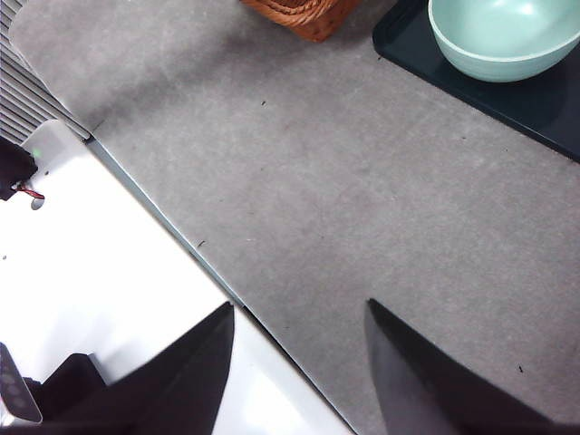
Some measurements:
**Where does the bowl located at (503,41) sit relative to the end effector, in its frame, along all three axes?
[A] 7.1 inches left / 3.4 inches down / 11.3 inches forward [B] 7.1 inches right / 3.4 inches up / 11.3 inches forward [C] 7.1 inches left / 3.4 inches up / 11.3 inches forward [D] 7.1 inches right / 3.4 inches down / 11.3 inches forward**
[B] 7.1 inches right / 3.4 inches up / 11.3 inches forward

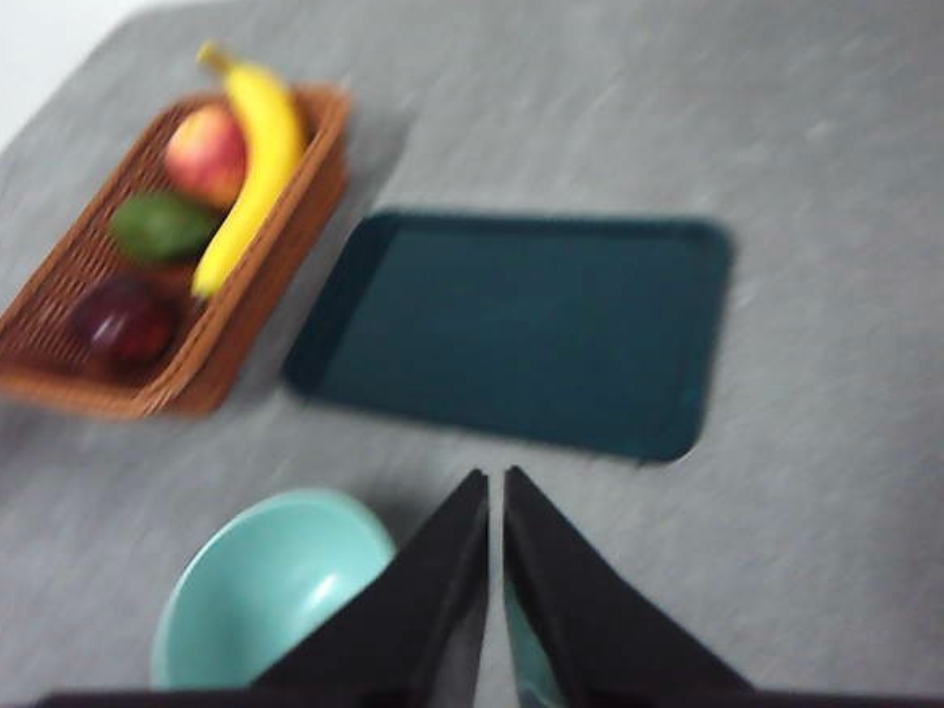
**Where does the teal bowl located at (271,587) sit relative to the end effector, in its frame, along all three axes?
[A] 4.5 inches right / 7.7 inches down / 7.9 inches forward [B] 4.5 inches right / 7.7 inches up / 7.9 inches forward [C] 4.5 inches left / 7.7 inches down / 7.9 inches forward [D] 4.5 inches left / 7.7 inches up / 7.9 inches forward**
[C] 4.5 inches left / 7.7 inches down / 7.9 inches forward

